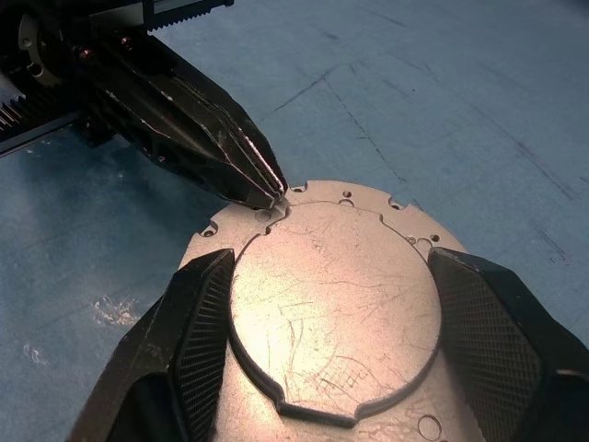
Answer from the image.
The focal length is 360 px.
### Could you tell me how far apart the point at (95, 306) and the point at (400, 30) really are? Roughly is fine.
Roughly 282 millimetres in a straight line.

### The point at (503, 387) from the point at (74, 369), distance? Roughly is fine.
roughly 125 millimetres

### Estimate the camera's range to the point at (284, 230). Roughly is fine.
The camera is 107 millimetres from the point at (284, 230).

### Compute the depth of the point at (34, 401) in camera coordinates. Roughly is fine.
Approximately 114 millimetres.

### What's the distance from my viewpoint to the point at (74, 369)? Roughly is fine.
120 millimetres or so.

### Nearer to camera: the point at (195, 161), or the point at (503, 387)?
The point at (503, 387), by the look of it.

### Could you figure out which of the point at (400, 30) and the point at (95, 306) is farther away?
I'd go with the point at (400, 30).

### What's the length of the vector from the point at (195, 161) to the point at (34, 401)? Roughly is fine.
It comes to 91 millimetres.

